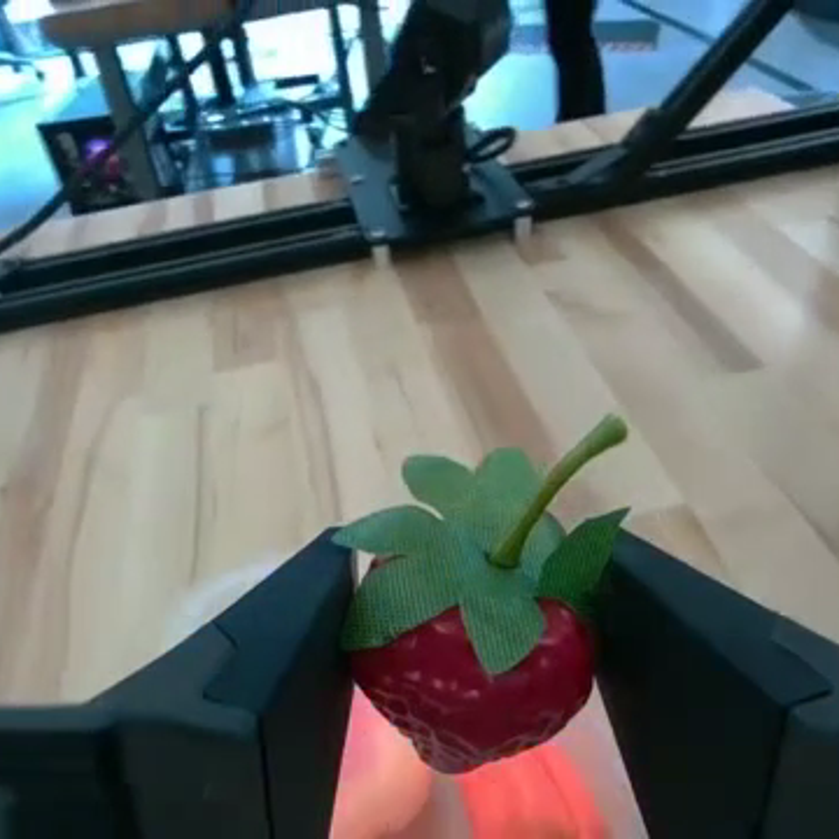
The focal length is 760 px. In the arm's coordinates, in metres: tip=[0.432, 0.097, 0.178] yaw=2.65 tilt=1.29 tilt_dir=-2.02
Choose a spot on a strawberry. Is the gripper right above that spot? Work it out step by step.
Strawberry: pixel (478, 635)
Where the gripper would land: (466, 559)
Error right in the picture ≈ 0.000 m
Error up in the picture ≈ -0.021 m
Picture right, in the arm's axes = (cos(yaw), sin(yaw)) = (cos(2.65), sin(2.65)) = (-0.882, 0.472)
Picture up, in the arm's axes = (-sin(yaw), cos(yaw)) = (-0.472, -0.882)
Move = error right · picture right + error up · picture up = 0.000 · (-0.882, 0.472) + (-0.021) · (-0.472, -0.882) = (0.010, 0.019) m
New position = tip + move = (0.432, 0.097) + (0.010, 0.019) = (0.442, 0.116) m
Length of the move = √(0.010² + 0.019²) = 0.021 m
Lined up (within 0.02 m)? 0.021 ≥ 0.02, so no
